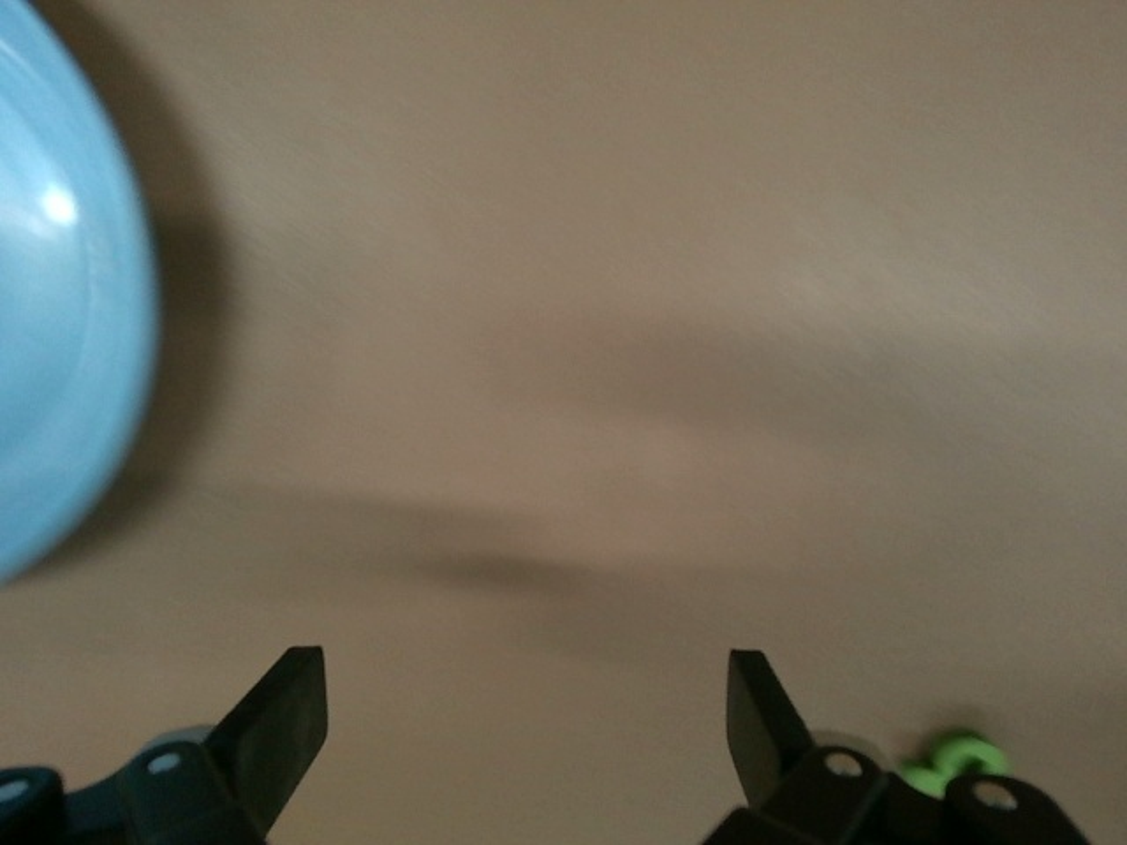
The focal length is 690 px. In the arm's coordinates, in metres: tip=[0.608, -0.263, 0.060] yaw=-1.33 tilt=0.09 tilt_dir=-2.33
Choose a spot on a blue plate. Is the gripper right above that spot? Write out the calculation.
Blue plate: at (55, 298)
Going straight down, the gripper lands at: (528, 584)
Error right in the image ≈ -0.134 m
Error up in the image ≈ 0.097 m
Image right, in the arm's axes = (cos(yaw), sin(yaw)) = (cos(-1.33), sin(-1.33)) = (0.238, -0.971)
Image up, in the arm's axes = (-sin(yaw), cos(yaw)) = (0.971, 0.238)
Move = error right × image right + error up × image up = -0.134 × (0.238, -0.971) + 0.097 × (0.971, 0.238) = (0.062, 0.153) m
Goal = tip + move = (0.608, -0.263) + (0.062, 0.153) = (0.670, -0.110) m
Distance to move = √(0.062² + 0.153²) = 0.165 m
Lined up (within 0.02 m)? 0.165 ≥ 0.02, so no
